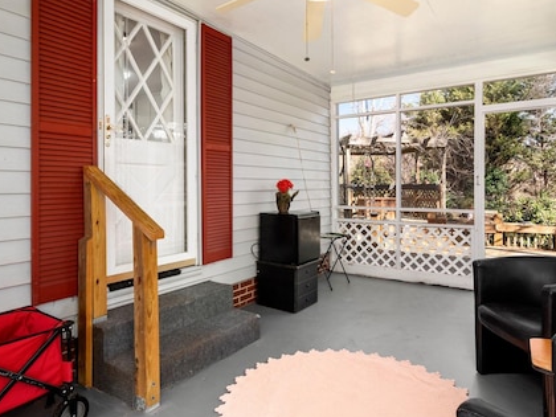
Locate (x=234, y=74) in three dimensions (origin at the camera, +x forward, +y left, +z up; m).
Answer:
(3.87, 0.45, 1.47)

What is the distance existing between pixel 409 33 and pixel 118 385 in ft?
13.2

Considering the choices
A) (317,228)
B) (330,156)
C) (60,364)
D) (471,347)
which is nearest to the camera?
(60,364)

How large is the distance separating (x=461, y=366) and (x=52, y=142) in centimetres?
328

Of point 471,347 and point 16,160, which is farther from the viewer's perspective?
point 471,347

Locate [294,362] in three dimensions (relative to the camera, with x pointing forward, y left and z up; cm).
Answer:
(280, -15, -117)

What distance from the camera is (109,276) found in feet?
9.69

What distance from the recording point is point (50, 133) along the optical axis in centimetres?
252

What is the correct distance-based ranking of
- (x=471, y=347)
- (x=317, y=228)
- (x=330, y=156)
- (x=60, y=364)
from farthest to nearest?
1. (x=330, y=156)
2. (x=317, y=228)
3. (x=471, y=347)
4. (x=60, y=364)

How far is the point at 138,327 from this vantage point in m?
2.28

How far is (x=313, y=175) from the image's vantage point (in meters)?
5.18

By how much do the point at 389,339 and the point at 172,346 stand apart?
1789mm

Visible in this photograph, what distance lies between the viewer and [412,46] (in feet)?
12.9

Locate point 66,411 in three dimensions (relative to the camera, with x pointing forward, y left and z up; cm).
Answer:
(233, 121, -118)

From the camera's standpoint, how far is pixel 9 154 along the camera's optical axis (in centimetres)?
239

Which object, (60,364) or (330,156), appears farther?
(330,156)

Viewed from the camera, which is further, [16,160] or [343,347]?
[343,347]

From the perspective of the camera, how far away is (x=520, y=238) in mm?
5095

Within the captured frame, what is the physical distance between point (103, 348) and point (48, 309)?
453 millimetres

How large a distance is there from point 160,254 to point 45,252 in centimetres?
93

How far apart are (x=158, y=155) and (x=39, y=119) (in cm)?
94

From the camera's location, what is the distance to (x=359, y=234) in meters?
5.40

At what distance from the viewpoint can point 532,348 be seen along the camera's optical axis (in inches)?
63.5
